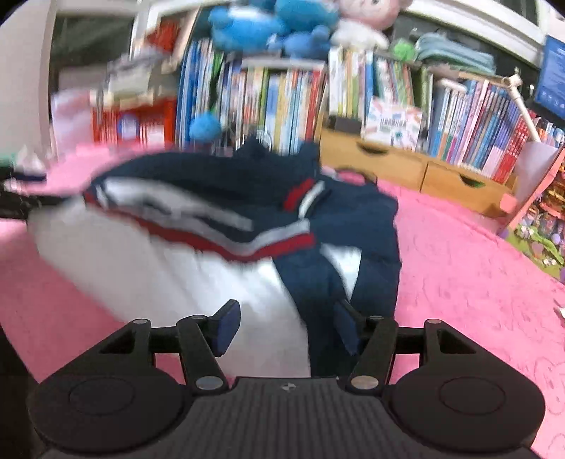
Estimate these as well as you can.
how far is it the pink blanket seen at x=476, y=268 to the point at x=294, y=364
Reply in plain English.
Measured in 3D, the distance from the pink blanket seen at x=476, y=268 to the point at x=294, y=364 is 29.2 cm.

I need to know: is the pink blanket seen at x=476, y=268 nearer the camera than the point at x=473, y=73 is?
Yes

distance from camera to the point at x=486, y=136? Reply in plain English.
The depth of the point at x=486, y=136 is 43.7 cm.

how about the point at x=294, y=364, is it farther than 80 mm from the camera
Yes

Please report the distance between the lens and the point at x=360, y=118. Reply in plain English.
The depth of the point at x=360, y=118 is 52.4 cm.

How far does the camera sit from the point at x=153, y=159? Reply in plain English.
The camera is separated from the point at x=153, y=159 by 42.1 cm.

